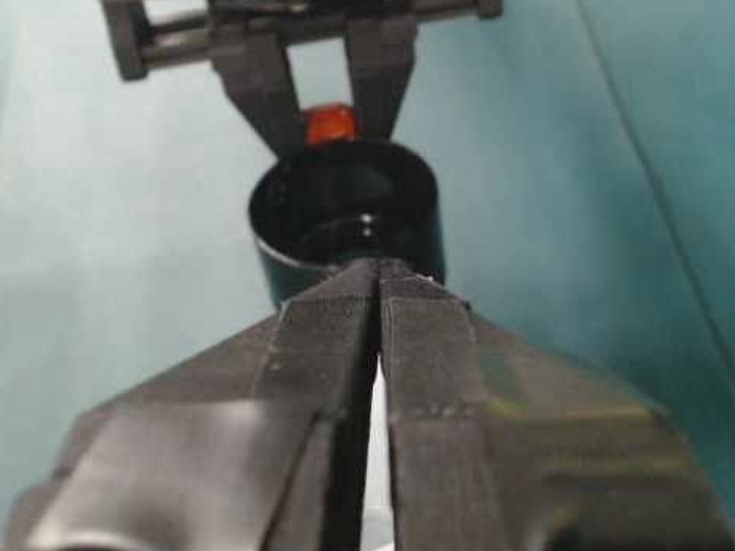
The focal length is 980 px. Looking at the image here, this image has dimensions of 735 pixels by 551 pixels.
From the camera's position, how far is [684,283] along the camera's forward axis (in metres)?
0.438

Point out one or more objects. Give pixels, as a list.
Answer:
- holder [350, 203]

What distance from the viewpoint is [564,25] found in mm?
590

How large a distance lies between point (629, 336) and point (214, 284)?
0.198 m

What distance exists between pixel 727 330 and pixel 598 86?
0.184 metres

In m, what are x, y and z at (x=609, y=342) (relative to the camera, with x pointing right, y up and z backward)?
(0.105, -0.029, -0.421)

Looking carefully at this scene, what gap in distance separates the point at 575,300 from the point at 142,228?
0.227 m

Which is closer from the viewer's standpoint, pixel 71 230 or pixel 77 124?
pixel 71 230

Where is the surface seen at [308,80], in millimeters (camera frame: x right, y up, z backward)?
(-35, 116, -588)

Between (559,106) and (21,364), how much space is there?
1.013 ft

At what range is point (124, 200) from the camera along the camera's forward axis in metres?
0.533

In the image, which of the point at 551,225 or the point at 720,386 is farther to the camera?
the point at 551,225

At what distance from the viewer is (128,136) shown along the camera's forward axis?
0.573 metres

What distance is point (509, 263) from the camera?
46.3 centimetres

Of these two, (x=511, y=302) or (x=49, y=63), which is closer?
(x=511, y=302)

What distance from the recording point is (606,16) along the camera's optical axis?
590 mm

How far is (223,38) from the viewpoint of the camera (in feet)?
1.190

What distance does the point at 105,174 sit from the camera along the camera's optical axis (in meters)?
0.552
